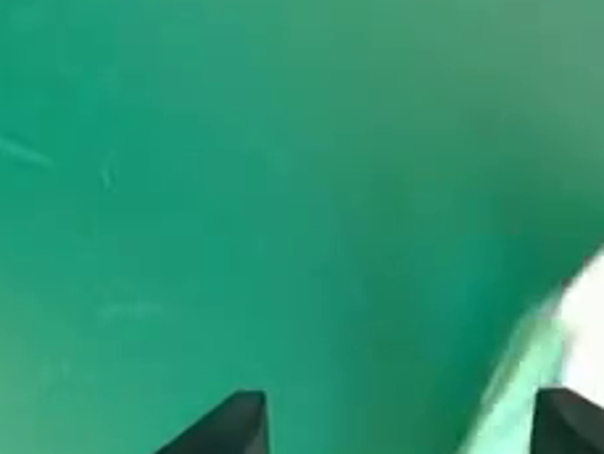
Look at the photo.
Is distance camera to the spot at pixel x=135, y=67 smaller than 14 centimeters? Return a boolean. False
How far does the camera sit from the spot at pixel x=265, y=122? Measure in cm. 22.6 centimeters
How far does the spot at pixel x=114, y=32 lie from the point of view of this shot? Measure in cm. 23.6 centimeters
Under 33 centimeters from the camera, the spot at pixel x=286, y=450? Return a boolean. True
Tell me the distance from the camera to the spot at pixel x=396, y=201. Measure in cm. 21.7 centimeters
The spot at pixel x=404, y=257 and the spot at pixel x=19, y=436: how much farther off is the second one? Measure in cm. 3.6 centimeters
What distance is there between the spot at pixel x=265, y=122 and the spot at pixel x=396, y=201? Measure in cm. 4.1 centimeters
